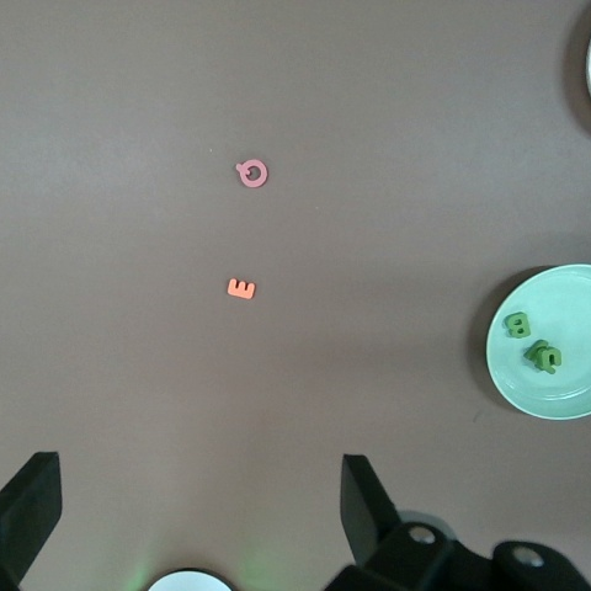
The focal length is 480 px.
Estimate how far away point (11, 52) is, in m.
0.568
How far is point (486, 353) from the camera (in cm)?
58.5
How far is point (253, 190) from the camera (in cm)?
58.8
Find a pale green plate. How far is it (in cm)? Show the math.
Pixel: (569, 302)
Endpoints: (553, 269), (553, 419)
Span in the image = 419 - 269 = 150 px
Physical span ~ 19.2 cm
Depth = focal length * physical span / span in the image = 480 * 19.2 / 150 = 61.4 cm
